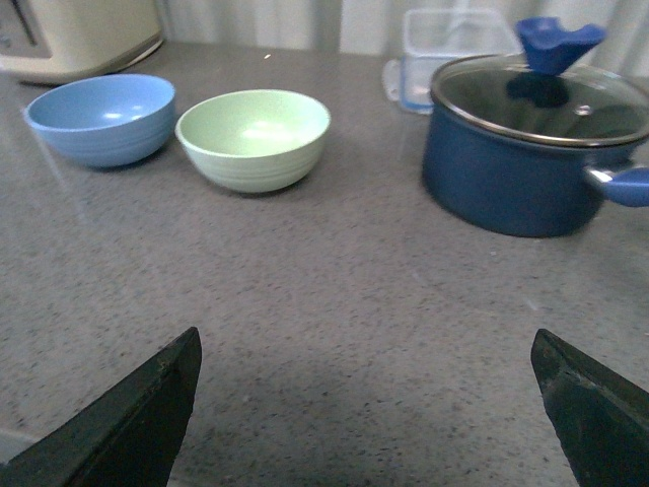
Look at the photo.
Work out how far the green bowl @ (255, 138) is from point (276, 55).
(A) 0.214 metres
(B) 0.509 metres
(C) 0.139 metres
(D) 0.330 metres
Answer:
(D)
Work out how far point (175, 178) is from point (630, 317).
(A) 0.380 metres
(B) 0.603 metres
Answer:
(A)
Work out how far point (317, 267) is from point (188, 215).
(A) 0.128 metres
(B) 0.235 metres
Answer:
(A)
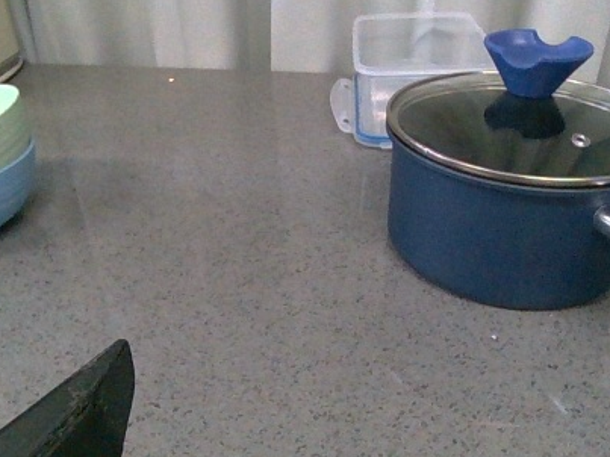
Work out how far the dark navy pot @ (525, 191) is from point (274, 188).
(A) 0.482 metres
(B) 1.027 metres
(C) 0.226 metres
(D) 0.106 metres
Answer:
(C)
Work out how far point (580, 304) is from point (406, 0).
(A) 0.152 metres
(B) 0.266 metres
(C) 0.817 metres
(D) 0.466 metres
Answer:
(D)
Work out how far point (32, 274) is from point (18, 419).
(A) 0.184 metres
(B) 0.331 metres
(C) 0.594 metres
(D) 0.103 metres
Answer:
(B)
